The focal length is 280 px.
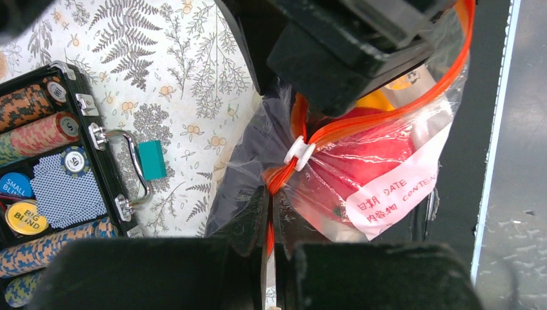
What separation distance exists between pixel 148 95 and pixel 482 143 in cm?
42.3

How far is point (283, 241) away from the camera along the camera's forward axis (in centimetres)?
7.7

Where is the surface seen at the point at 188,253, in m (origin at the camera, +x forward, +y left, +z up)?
(0.033, 0.010, -0.011)

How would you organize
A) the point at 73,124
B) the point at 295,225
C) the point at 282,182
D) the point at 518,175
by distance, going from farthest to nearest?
1. the point at 73,124
2. the point at 518,175
3. the point at 282,182
4. the point at 295,225

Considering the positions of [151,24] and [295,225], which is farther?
[151,24]

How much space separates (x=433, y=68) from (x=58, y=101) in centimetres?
42.9

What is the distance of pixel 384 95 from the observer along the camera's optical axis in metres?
0.15

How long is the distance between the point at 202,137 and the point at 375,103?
0.858 ft

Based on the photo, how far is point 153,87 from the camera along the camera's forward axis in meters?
0.36

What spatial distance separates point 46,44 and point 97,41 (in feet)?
0.25

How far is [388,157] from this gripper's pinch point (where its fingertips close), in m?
0.07

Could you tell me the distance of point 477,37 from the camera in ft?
1.04

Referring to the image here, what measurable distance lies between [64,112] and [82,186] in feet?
0.32

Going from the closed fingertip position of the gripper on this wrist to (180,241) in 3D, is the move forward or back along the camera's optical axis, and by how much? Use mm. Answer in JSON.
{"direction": "back", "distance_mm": 115}

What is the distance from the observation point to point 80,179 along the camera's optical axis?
358mm

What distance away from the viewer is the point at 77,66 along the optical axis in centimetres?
37.2

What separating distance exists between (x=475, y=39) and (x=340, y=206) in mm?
301

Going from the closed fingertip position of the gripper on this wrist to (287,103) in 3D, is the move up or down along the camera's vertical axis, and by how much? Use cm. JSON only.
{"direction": "up", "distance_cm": 4.9}

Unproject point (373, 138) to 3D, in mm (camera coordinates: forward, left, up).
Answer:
(150, -53, 11)

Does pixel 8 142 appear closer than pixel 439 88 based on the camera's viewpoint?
No

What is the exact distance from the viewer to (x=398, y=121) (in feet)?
0.49

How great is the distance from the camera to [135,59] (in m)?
0.36

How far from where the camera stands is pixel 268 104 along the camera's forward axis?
0.16 meters

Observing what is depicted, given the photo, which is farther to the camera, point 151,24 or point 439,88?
point 151,24

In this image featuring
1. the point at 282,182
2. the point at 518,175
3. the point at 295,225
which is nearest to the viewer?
the point at 295,225

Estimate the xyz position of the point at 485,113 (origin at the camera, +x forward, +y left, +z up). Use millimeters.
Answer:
(323, -248, 53)

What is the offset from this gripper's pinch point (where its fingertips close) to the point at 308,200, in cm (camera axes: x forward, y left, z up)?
(0.7, -2.1, -0.5)
